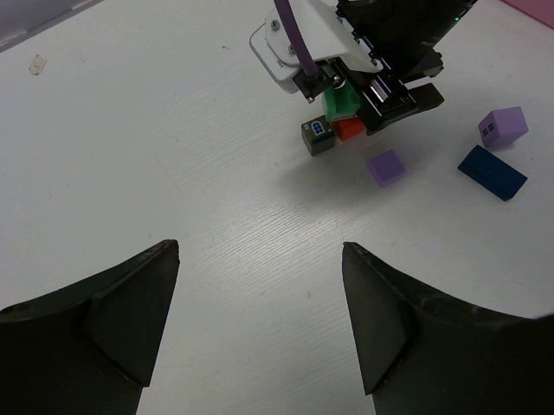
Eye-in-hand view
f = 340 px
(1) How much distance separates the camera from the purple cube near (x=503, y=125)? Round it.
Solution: About 35 cm
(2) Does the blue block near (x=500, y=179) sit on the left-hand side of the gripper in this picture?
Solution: No
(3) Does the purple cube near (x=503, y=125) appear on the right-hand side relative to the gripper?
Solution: Yes
